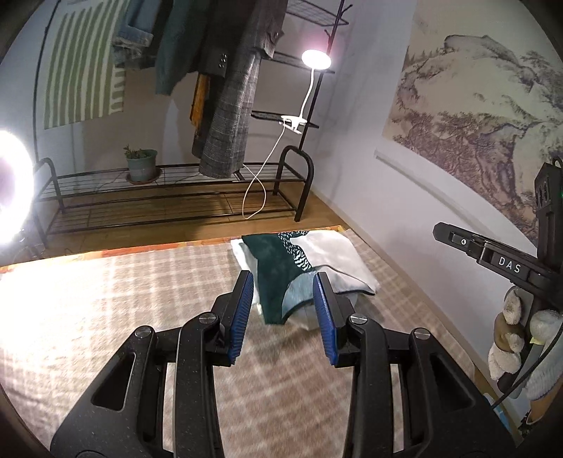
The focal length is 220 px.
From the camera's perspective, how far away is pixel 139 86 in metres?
0.821

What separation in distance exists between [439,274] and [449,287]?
0.282ft

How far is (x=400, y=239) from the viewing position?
1.036 m

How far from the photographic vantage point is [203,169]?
76.5cm

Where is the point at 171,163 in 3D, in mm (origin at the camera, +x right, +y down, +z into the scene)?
(-698, -386, 1213)

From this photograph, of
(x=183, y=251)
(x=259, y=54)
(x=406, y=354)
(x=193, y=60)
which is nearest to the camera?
(x=406, y=354)

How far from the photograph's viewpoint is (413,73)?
30.00 inches

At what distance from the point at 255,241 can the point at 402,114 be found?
101.1 cm

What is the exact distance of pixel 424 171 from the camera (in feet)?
2.804

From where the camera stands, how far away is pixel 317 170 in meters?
1.625

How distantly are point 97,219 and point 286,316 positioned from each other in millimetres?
1074

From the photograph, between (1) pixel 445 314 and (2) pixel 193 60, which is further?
(1) pixel 445 314

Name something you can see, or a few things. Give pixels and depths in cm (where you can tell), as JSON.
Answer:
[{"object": "landscape painting", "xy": [475, 106]}, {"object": "small white garment", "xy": [334, 254], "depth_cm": 48.9}, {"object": "dark green patterned panel", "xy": [271, 261], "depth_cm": 41.8}, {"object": "plaid blanket", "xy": [141, 289], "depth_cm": 33.4}]

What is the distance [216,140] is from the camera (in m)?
0.695

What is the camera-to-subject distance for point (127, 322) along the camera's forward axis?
272mm

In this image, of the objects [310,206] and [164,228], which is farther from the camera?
[310,206]

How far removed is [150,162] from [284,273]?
2.536 feet

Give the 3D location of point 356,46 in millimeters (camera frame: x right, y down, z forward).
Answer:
(508, -1198, 1033)
